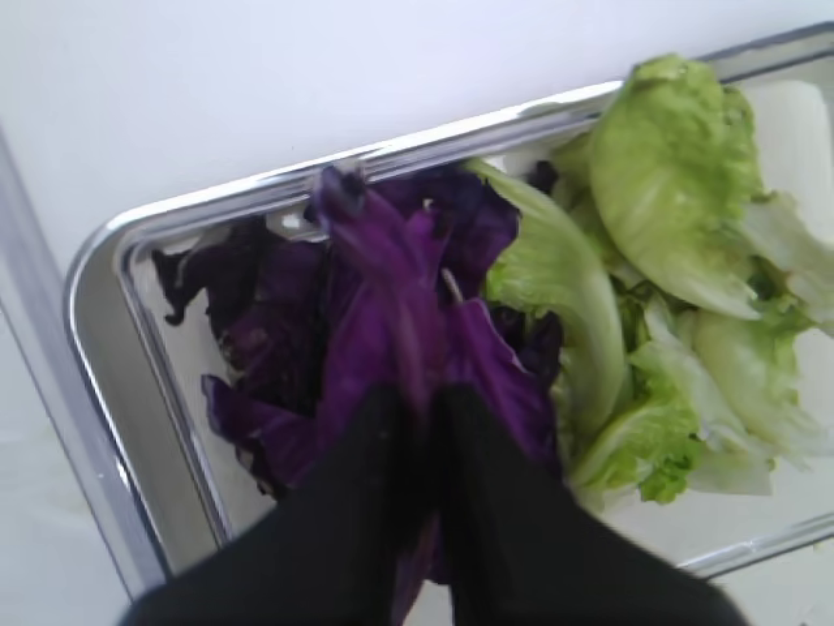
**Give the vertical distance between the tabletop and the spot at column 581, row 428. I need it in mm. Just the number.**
24

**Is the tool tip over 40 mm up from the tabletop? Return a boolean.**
True

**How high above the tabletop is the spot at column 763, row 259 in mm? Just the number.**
33

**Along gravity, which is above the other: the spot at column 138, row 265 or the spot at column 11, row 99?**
spot at column 138, row 265

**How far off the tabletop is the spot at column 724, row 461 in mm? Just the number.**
27

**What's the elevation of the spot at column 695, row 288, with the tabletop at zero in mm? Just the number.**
41

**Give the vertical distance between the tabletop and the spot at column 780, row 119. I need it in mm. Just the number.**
0

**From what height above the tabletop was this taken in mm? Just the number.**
198

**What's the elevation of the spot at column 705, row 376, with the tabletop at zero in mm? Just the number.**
29

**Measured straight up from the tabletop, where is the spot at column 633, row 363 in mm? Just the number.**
25

